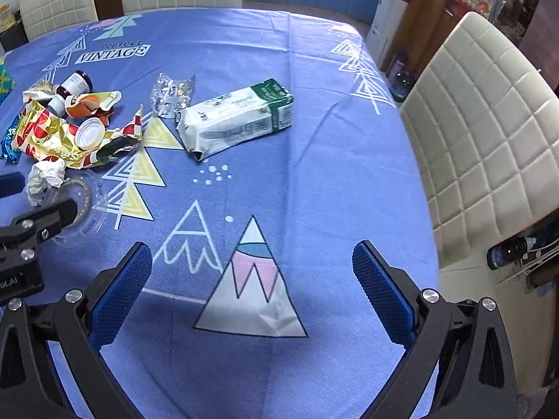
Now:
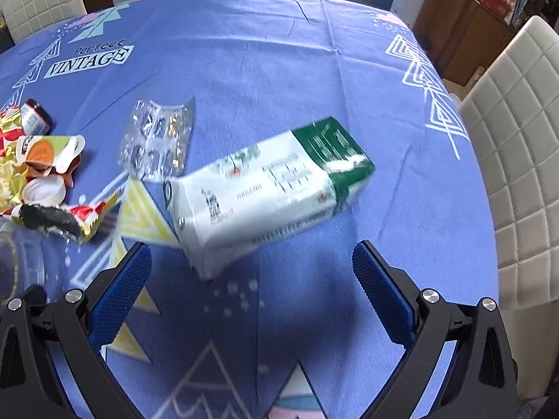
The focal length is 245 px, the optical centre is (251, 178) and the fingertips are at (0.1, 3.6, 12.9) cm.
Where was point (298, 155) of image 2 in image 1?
[252, 97]
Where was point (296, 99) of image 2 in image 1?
[258, 78]
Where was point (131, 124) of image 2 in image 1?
[156, 85]
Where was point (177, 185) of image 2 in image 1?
[184, 111]
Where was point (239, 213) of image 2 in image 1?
[218, 118]
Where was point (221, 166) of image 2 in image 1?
[209, 102]
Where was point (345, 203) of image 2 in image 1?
[279, 120]
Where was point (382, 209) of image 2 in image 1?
[308, 133]
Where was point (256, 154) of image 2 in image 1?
[229, 97]
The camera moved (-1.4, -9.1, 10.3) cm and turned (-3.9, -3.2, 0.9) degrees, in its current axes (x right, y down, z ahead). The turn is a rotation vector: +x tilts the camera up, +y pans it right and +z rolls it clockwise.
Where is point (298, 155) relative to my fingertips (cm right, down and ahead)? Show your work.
Same point in image 1: (252, 97)
Lens distortion: too large to triangulate
Depth ≈ 13.9 cm
Right of the camera = (x − centre x) × depth / focal length = (298 − 251) × 13.9 / 245 = 2.7 cm
Down from the camera = (y − centre y) × depth / focal length = (155 − 178) × 13.9 / 245 = -1.3 cm
From the fingertips = (right, down, depth) − fingertips = (2.7, -1.3, 13.9) − (0.1, 3.6, 12.9) = (2.6, -4.9, 1.0) cm
Is that point where the fingertips would close? no
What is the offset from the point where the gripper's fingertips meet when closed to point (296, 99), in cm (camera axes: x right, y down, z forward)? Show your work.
Same point in image 1: (258, 78)
Lens distortion: too large to triangulate
Depth ≈ 20.2 cm
Right of the camera ≈ 3.9 cm
Down from the camera ≈ -6.8 cm
From the fingertips = (right, down, depth) − fingertips = (3.9, -6.8, 20.2) − (0.1, 3.6, 12.9) = (3.8, -10.4, 7.3) cm
Is that point where the fingertips would close? no
